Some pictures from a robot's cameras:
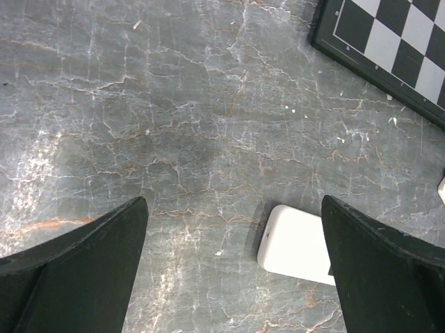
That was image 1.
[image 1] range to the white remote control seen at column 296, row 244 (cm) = 23.9
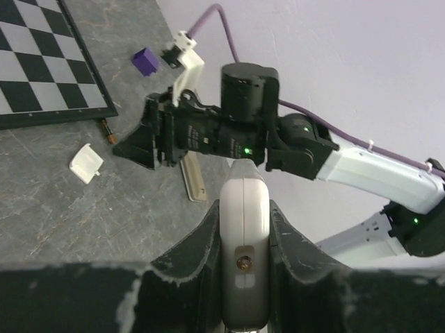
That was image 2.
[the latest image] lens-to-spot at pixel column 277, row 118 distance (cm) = 36.1
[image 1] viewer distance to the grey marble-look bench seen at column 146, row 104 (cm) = 21.0
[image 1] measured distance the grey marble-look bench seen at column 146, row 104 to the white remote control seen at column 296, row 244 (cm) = 15.6
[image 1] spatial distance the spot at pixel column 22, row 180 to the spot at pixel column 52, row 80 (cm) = 6.3
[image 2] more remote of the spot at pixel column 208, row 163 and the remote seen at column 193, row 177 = spot at pixel column 208, row 163
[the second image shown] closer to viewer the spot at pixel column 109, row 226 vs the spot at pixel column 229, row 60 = spot at pixel column 109, row 226
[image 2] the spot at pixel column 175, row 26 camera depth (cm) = 85.8
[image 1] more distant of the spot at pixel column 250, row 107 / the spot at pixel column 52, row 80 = spot at pixel column 250, row 107
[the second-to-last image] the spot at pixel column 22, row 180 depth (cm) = 18.6
